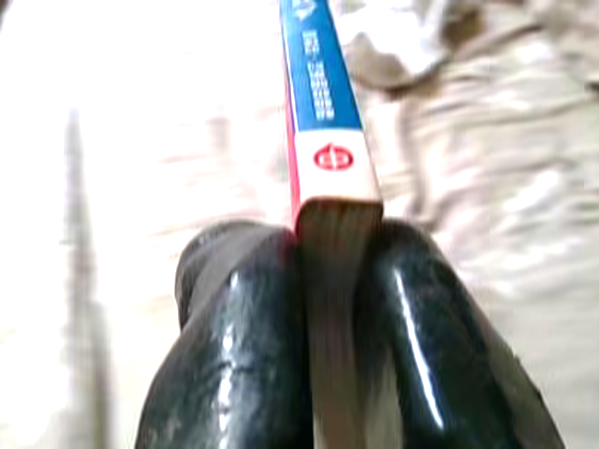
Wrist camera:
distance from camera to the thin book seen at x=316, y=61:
10.6 centimeters
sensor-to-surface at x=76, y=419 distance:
36.5 centimeters
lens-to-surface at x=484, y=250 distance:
45.6 centimeters
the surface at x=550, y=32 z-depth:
60.7 centimeters
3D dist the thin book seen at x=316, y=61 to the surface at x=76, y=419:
33.2 centimeters
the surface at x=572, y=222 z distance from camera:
46.9 centimeters
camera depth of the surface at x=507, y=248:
45.5 centimeters
